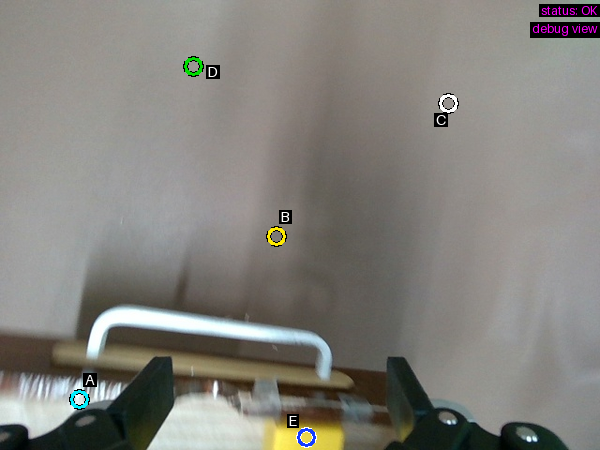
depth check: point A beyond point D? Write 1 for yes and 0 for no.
0
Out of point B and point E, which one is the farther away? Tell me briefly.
The more distant is point B.
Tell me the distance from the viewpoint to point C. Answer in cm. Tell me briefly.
About 44.7 cm from the camera.
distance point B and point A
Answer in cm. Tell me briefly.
roughly 23.7 cm
